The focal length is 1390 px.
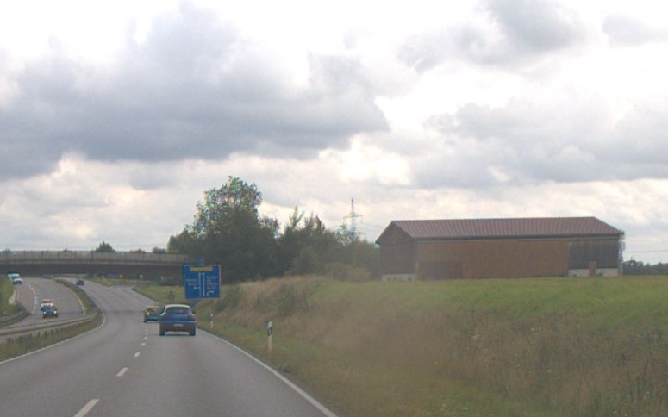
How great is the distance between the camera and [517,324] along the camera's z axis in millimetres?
30840

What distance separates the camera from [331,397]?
78.6 ft

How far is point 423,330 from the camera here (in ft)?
127

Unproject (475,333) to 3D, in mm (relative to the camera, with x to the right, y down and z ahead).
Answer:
(3299, 2819, 32855)

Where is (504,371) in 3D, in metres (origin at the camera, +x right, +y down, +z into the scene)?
(3.17, 2.91, 26.12)

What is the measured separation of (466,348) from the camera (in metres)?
32.3

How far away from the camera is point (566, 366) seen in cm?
2424

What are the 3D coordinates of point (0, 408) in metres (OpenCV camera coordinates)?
(-5.08, 2.90, 20.79)

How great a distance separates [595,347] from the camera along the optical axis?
24005mm

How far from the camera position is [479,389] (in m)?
26.4

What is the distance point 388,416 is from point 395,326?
26744mm

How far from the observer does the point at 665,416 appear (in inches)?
695

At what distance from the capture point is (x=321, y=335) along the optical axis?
6071 centimetres
